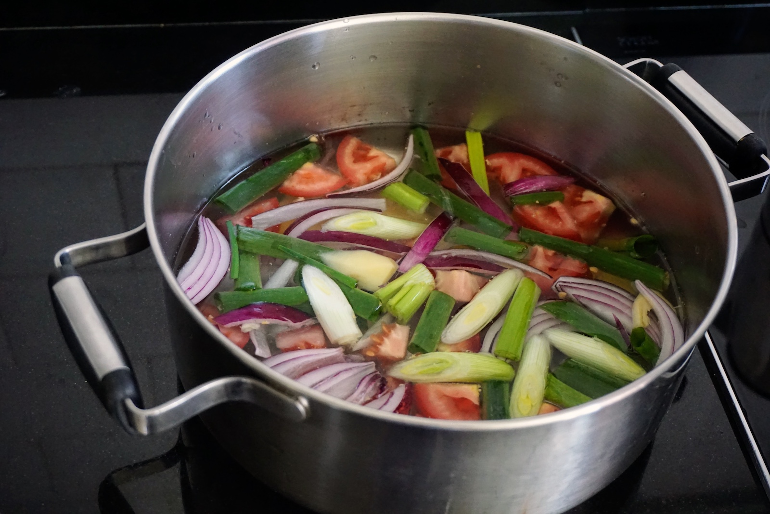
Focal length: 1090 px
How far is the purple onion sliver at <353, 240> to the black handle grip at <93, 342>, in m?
It's about 0.171 m.

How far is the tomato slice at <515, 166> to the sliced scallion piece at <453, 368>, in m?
It's about 0.156 m.

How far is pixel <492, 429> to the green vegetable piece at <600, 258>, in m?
It's about 0.183 m.

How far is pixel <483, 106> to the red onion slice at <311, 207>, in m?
It's about 0.115 m.

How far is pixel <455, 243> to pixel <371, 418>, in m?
It's about 0.183 m.

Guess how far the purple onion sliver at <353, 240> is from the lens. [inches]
21.7 in or so.

